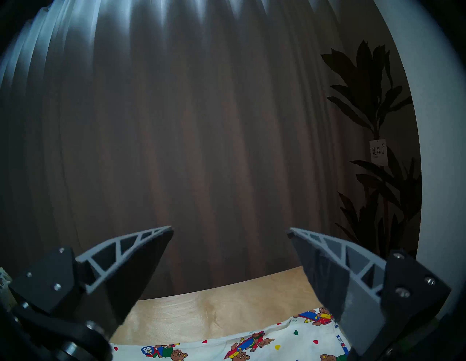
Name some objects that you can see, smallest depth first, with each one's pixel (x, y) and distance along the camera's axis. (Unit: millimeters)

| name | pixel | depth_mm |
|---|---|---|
| green leafy plant | [365, 105] | 716 |
| white paper tag | [378, 148] | 738 |
| grey curtain | [213, 121] | 912 |

